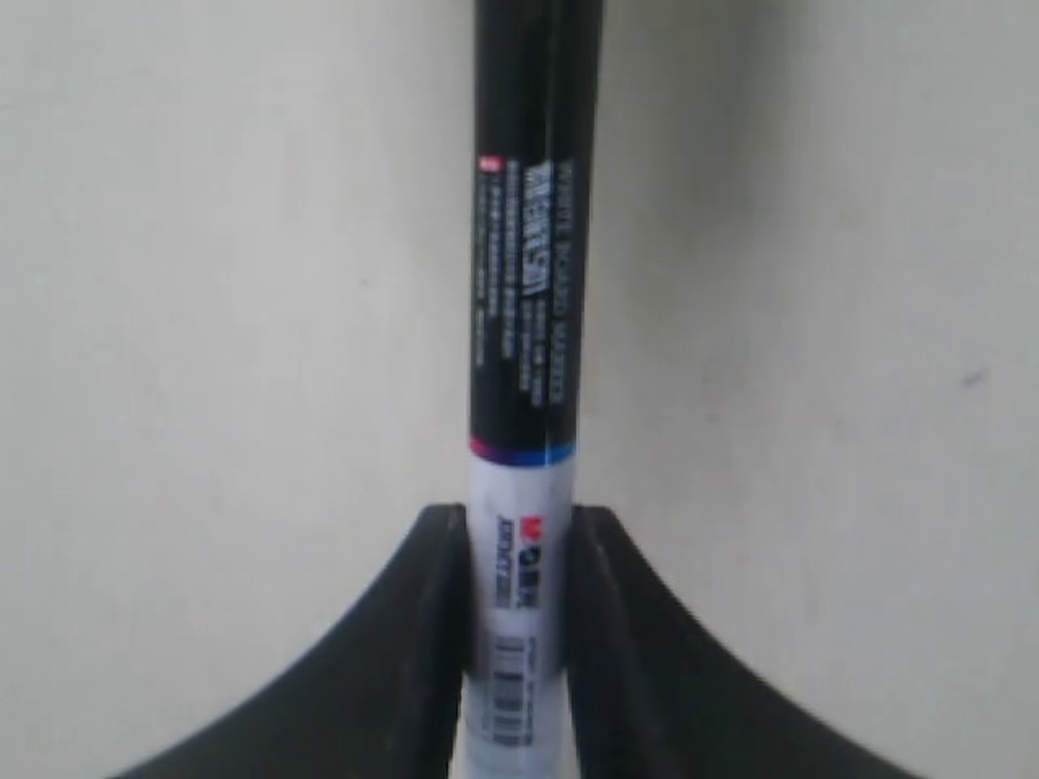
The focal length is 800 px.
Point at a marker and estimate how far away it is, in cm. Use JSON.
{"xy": [536, 44], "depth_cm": 8.0}
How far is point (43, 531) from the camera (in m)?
0.245
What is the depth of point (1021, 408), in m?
0.117
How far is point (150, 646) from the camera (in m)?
0.235
